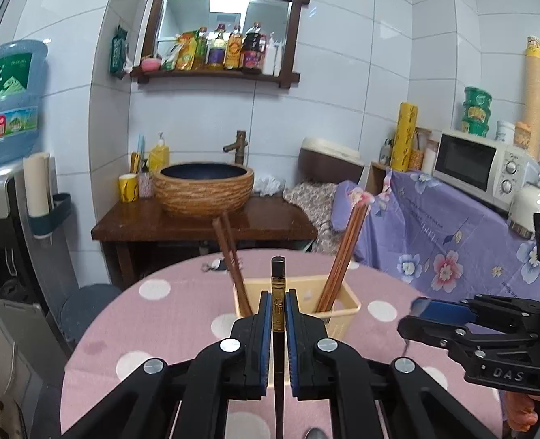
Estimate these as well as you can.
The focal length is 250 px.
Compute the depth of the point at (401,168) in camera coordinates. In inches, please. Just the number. 43.7
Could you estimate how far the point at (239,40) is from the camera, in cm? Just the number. 87.0
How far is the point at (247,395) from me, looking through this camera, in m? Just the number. 0.063
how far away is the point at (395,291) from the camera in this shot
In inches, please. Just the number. 21.4
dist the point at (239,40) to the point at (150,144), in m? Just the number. 0.622
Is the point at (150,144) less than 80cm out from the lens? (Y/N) N
